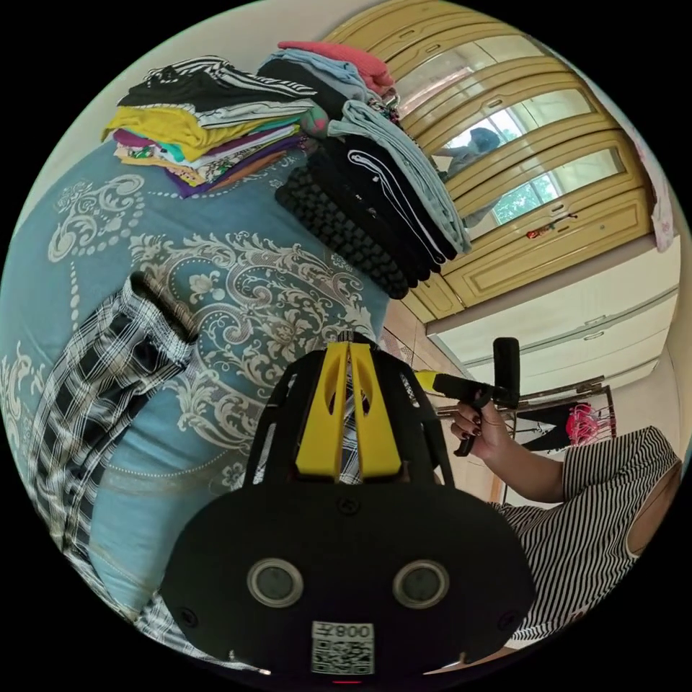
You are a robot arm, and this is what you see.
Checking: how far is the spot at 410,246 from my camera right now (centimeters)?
50.3 cm

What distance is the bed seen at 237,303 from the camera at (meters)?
0.336 m

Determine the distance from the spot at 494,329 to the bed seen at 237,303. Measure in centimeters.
202.3 cm

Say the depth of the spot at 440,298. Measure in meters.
1.666 m

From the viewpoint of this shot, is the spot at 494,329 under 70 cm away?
no

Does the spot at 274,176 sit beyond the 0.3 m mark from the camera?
yes

